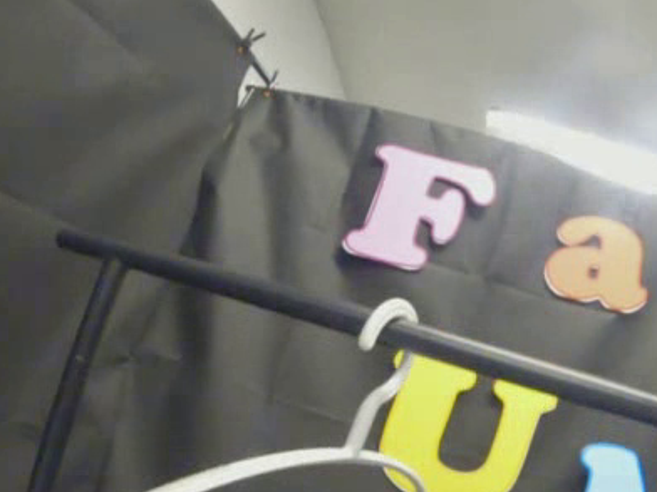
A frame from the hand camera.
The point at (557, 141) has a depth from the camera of 3141 mm.
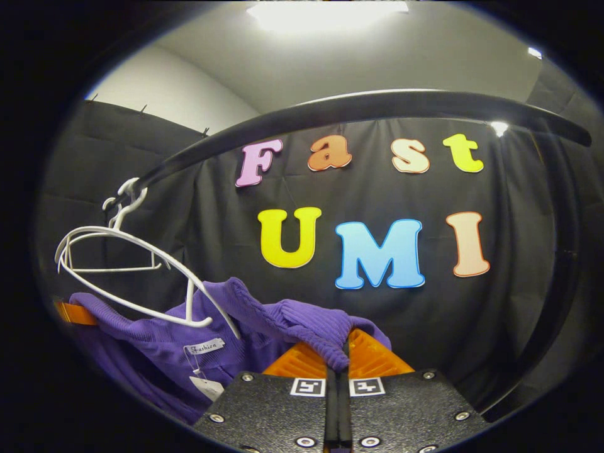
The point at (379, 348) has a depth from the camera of 89 mm.
